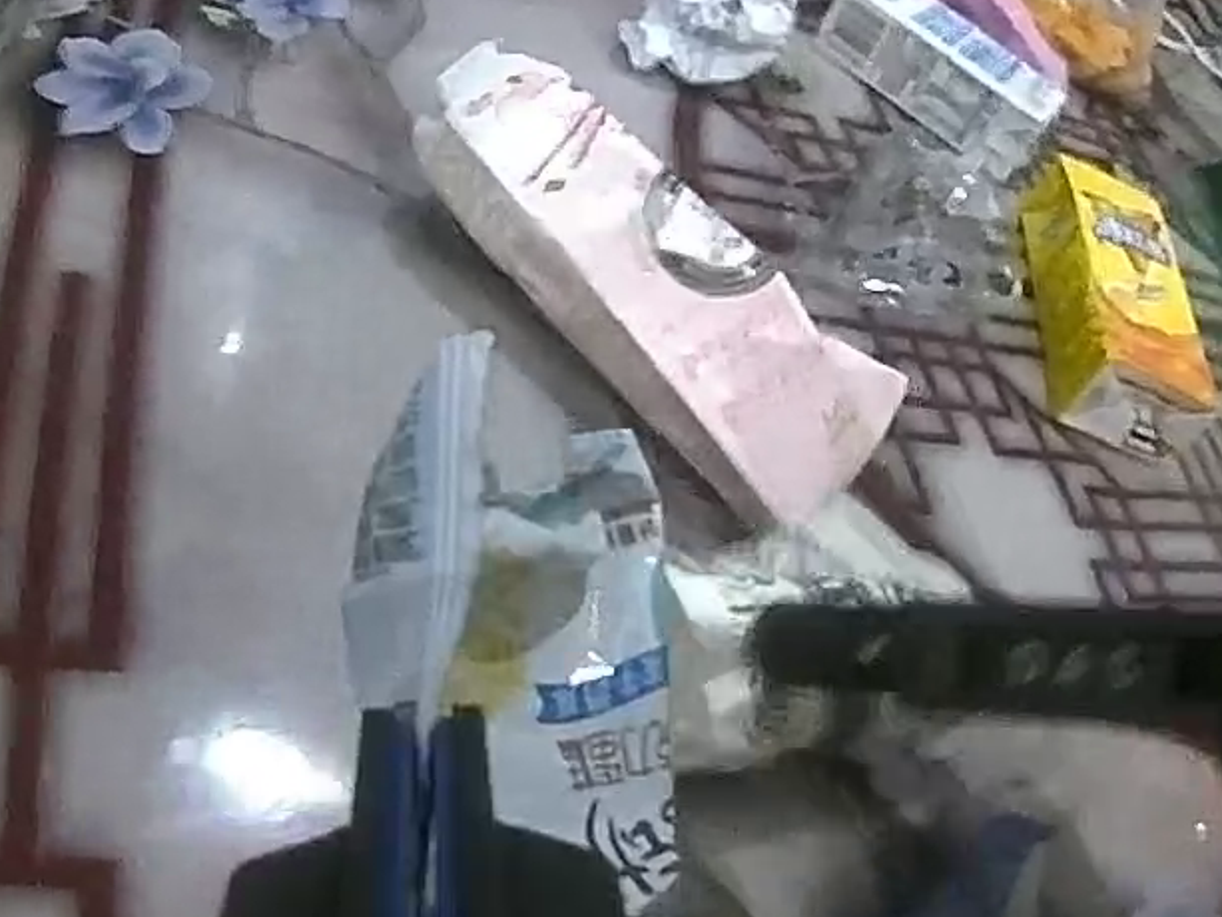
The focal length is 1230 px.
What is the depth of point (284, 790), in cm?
25.9
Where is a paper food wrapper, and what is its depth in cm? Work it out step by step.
Position in the image: (774, 413)
Edge pixels: (443, 101), (855, 475)
Apparent span = sqrt((855 - 443)**2 + (475 - 101)**2) = 556 px
Actual span ~ 15.4 cm
Distance = focal length * actual span / apparent span = 1230 * 15.4 / 556 = 34.1 cm
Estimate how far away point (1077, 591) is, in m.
0.358
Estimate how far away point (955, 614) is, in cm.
19.2
